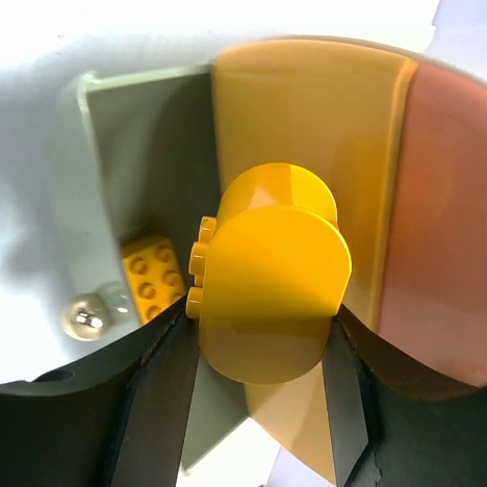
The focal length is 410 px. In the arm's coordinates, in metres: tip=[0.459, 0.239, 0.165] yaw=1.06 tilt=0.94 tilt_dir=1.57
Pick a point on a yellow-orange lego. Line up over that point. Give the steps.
Yellow-orange lego: at (156, 283)
Going straight down, the gripper lands at: (75, 207)
Offset right in the image ≈ 0.016 m
Offset up in the image ≈ -0.038 m
Image right, in the arm's axes = (cos(yaw), sin(yaw)) = (cos(1.06), sin(1.06)) = (0.489, 0.872)
Image up, in the arm's axes = (-sin(yaw), cos(yaw)) = (-0.872, 0.489)
Move = offset right × image right + offset up × image up = 0.016 × (0.489, 0.872) + (-0.038) × (-0.872, 0.489) = (0.041, -0.005) m
New position = tip + move = (0.459, 0.239) + (0.041, -0.005) = (0.500, 0.234) m
Distance to move = √(0.041² + (-0.005)²) = 0.041 m
Already lined up (within 0.02 m)? 0.041 ≥ 0.02, so no
